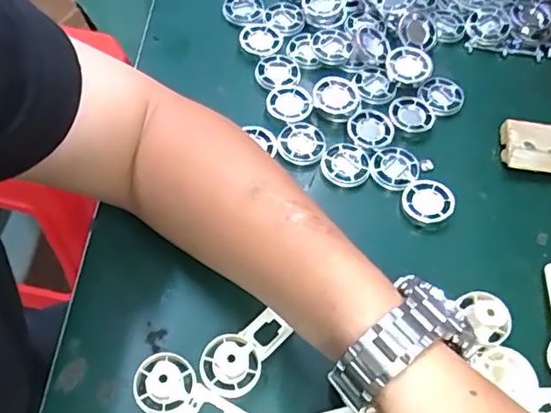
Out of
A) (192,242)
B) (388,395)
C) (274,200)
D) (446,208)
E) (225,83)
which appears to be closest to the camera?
(388,395)

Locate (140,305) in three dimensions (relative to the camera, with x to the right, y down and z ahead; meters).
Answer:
(-0.096, 0.071, 0.381)

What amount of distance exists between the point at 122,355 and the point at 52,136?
158 millimetres

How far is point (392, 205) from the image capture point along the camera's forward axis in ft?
1.454

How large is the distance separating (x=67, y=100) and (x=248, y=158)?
0.105 meters

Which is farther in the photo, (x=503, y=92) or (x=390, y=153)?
(x=503, y=92)

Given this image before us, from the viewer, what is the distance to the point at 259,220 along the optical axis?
0.289 m

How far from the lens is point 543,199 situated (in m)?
0.458

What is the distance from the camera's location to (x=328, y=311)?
25.0 centimetres

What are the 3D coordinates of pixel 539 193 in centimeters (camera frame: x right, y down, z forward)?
(21.5, -0.9, 46.0)

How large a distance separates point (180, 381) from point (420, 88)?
0.324m

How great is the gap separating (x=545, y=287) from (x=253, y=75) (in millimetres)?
294

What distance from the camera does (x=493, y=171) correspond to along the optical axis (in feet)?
1.528

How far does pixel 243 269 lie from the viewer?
0.307 m

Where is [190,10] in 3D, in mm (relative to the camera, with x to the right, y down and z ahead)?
(-83, -190, 538)

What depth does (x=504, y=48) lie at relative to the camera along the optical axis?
53.9cm

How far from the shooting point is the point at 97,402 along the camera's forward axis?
1.133 ft

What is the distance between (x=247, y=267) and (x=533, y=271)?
248 mm

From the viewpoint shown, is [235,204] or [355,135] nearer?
[235,204]

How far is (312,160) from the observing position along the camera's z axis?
0.453 meters

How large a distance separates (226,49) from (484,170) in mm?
250

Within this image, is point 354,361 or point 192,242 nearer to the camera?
point 354,361

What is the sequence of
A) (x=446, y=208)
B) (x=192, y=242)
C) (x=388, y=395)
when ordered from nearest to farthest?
(x=388, y=395) < (x=192, y=242) < (x=446, y=208)
